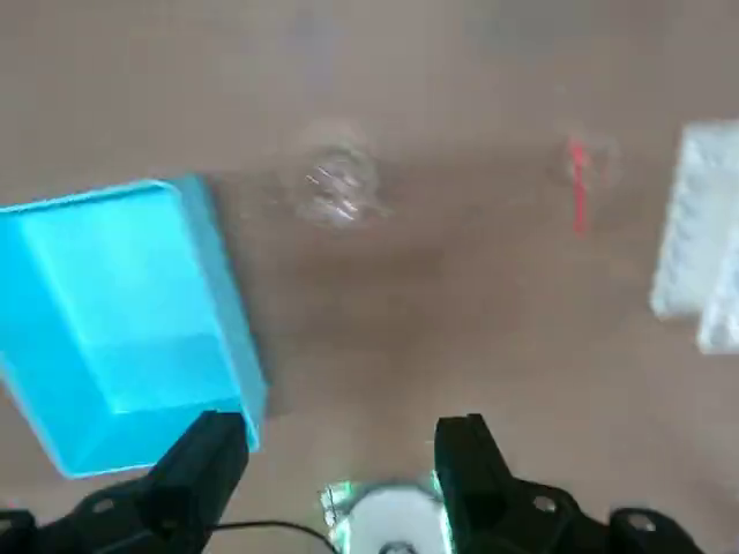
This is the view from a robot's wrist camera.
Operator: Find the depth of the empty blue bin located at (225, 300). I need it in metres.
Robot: 0.503
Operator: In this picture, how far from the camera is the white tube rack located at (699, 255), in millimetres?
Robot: 518
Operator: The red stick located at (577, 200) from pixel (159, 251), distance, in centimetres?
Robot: 49.4
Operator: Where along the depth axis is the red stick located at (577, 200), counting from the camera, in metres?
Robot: 0.516
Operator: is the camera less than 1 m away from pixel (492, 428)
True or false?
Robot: true
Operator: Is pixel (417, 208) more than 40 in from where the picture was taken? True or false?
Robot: false
